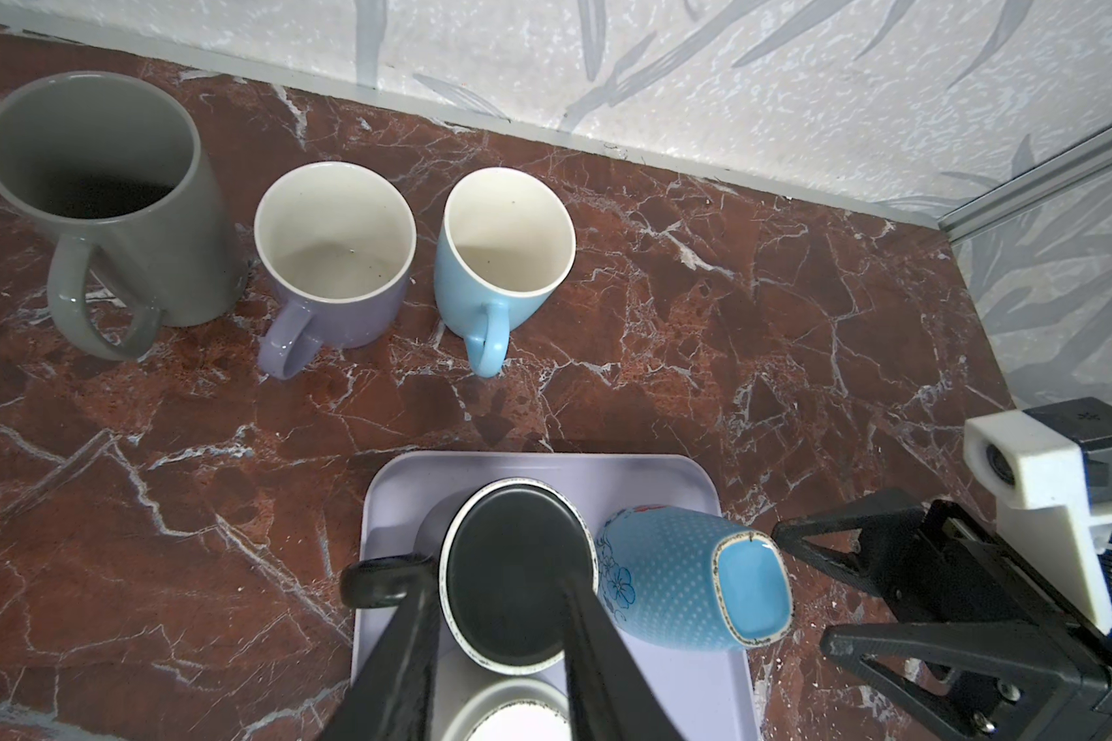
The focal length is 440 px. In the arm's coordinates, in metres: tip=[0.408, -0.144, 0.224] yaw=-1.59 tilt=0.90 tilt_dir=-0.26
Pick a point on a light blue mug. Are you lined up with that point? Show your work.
Light blue mug: at (692, 573)
Spot straight below the gripper: (400, 567)
Gap right in the image ≈ 0.145 m
Gap up in the image ≈ -0.002 m
Image right, in the arm's axes = (cos(yaw), sin(yaw)) = (cos(-1.59), sin(-1.59)) = (-0.019, -1.000)
Image up, in the arm's axes = (-sin(yaw), cos(yaw)) = (1.000, -0.019)
Move = gap right * image right + gap up * image up = 0.145 * (-0.019, -1.000) + (-0.002) * (1.000, -0.019) = (-0.005, -0.145) m
New position = tip + move = (0.408, -0.144) + (-0.005, -0.145) = (0.403, -0.289) m
Distance to move = sqrt((-0.005)^2 + (-0.145)^2) = 0.145 m
Lined up (within 0.02 m)? 0.145 >= 0.02, so no
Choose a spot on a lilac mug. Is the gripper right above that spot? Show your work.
Lilac mug: at (335, 223)
Spot straight below the gripper: (400, 567)
Gap right in the image ≈ -0.065 m
Gap up in the image ≈ 0.203 m
Image right, in the arm's axes = (cos(yaw), sin(yaw)) = (cos(-1.59), sin(-1.59)) = (-0.019, -1.000)
Image up, in the arm's axes = (-sin(yaw), cos(yaw)) = (1.000, -0.019)
Move = gap right * image right + gap up * image up = -0.065 * (-0.019, -1.000) + 0.203 * (1.000, -0.019) = (0.204, 0.061) m
New position = tip + move = (0.408, -0.144) + (0.204, 0.061) = (0.612, -0.083) m
Distance to move = sqrt(0.204^2 + 0.061^2) = 0.213 m
Lined up (within 0.02 m)? 0.213 >= 0.02, so no
